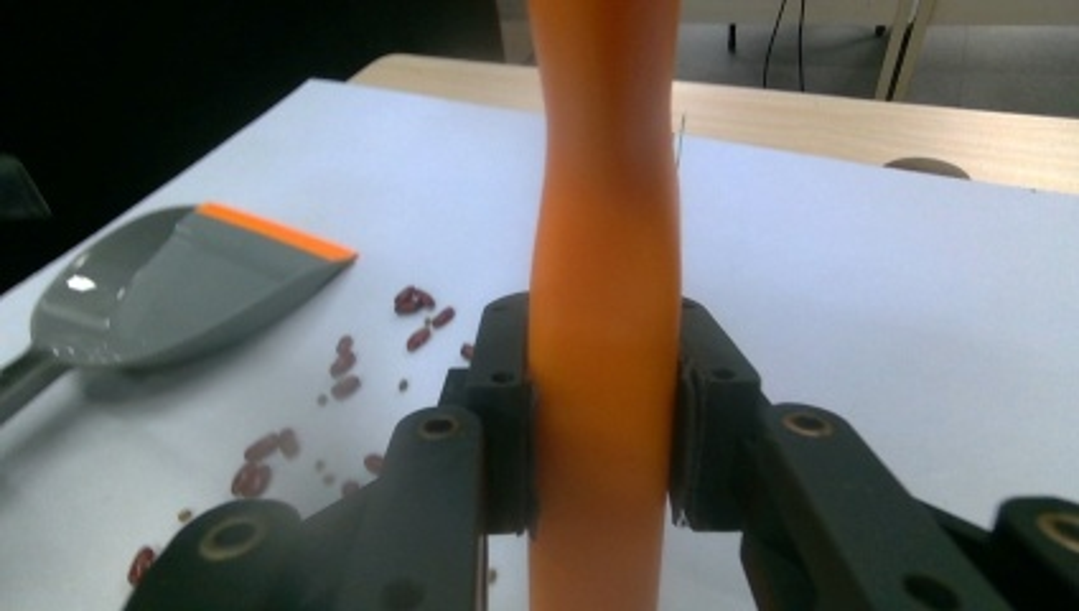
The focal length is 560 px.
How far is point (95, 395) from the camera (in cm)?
32.4
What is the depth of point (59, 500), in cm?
27.9
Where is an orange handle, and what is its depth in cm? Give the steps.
Pixel: (604, 288)
Edges: (530, 305), (678, 305)
Apparent span = 678 - 530 = 148 px
Physical span ~ 2.1 cm
Depth = focal length * physical span / apparent span = 560 * 2.1 / 148 = 7.9 cm
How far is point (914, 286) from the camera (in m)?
0.257
